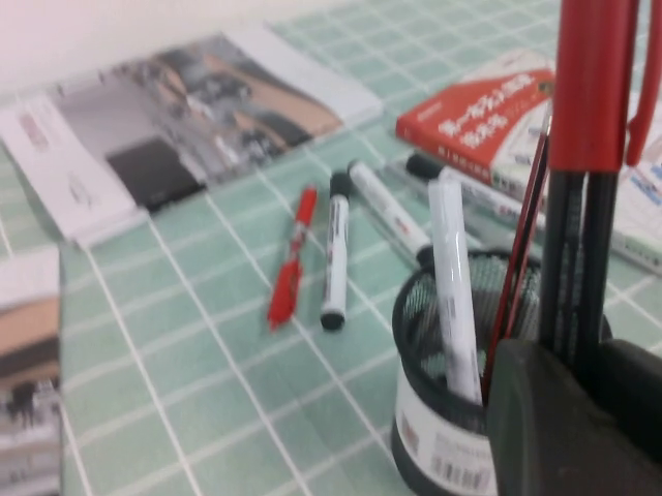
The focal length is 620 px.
Can you estimate how far the spot at pixel (558, 148) is from the spot at pixel (438, 105)? (in cm) Don't use digits. Forty-five centimetres
How far is the spot at pixel (594, 307) from me, looking through this camera? (in cm) Don't use digits. Eleven centimetres
distance the spot at pixel (427, 125) and the spot at pixel (594, 307)
(in cm) Don't use digits. Forty-three centimetres
How far into the scene is the spot at pixel (558, 148), counting from the camera? (in cm) Don't use digits. Eleven centimetres
Looking at this photo, is the spot at pixel (438, 105) farther from the camera than the spot at pixel (219, 349)? (Y/N) Y
In this image, is the spot at pixel (427, 125) over 39 centimetres away from the camera? (Y/N) Y
